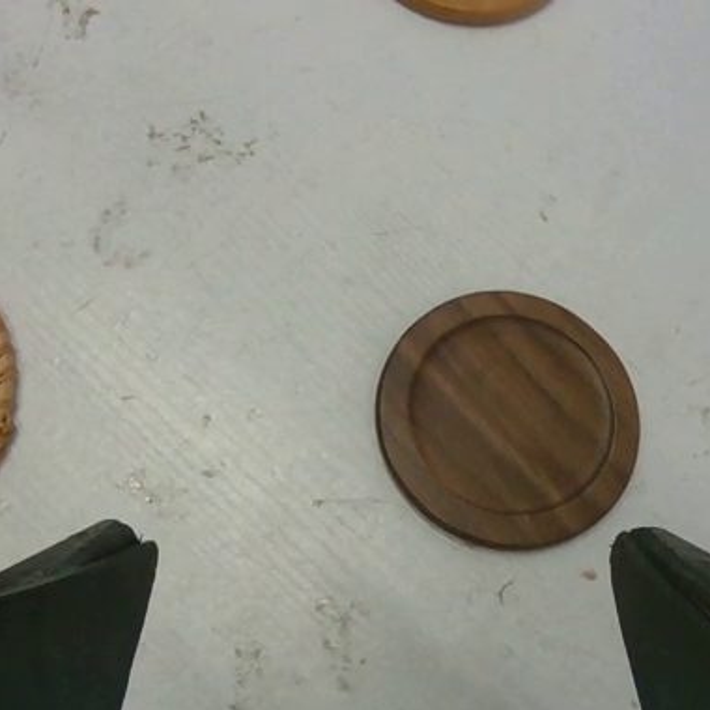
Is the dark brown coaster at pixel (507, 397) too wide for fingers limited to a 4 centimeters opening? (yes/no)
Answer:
yes
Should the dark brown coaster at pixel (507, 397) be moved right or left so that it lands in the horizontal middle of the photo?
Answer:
left
